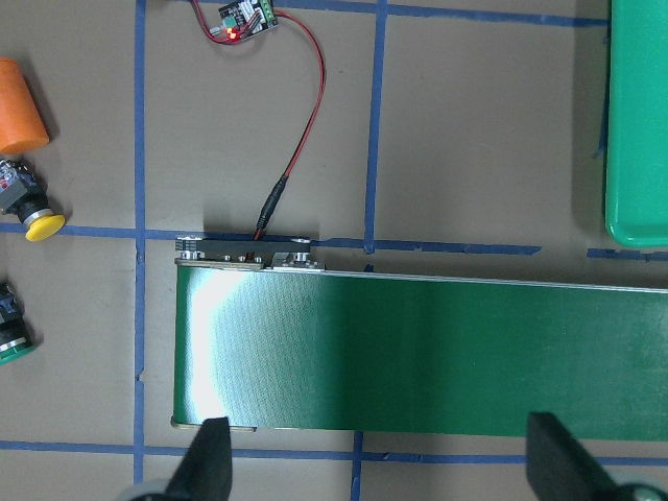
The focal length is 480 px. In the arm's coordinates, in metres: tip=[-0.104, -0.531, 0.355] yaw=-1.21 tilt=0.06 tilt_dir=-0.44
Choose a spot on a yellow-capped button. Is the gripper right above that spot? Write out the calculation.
Yellow-capped button: pixel (45, 227)
Where the gripper would land: (338, 293)
Gap right in the picture ~ -0.284 m
Gap up in the picture ~ 0.066 m
Picture right, in the arm's axes = (cos(yaw), sin(yaw)) = (cos(-1.21), sin(-1.21)) = (0.353, -0.936)
Picture up, in the arm's axes = (-sin(yaw), cos(yaw)) = (0.936, 0.353)
Move = gap right * picture right + gap up * picture up = -0.284 * (0.353, -0.936) + 0.066 * (0.936, 0.353) = (-0.038, 0.289) m
Target = tip + move = (-0.104, -0.531) + (-0.038, 0.289) = (-0.142, -0.242) m
Distance to move = sqrt((-0.038)**2 + 0.289**2) = 0.291 m
Lined up (within 0.02 m)? 0.291 >= 0.02, so no
